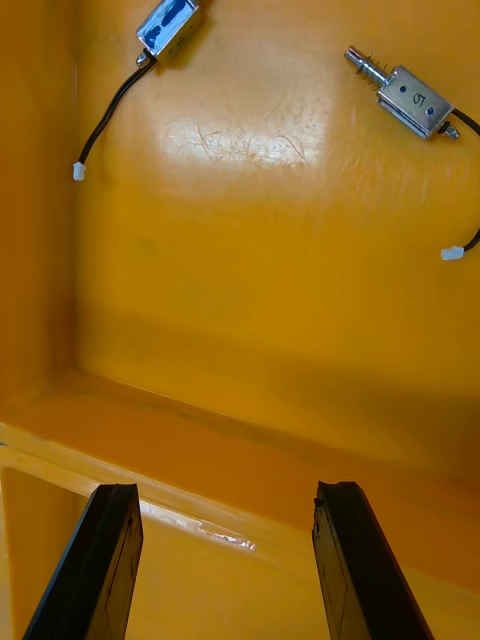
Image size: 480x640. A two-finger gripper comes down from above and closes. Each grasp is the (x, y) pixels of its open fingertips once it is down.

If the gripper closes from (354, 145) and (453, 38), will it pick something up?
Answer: Yes

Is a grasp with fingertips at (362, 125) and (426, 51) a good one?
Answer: Yes

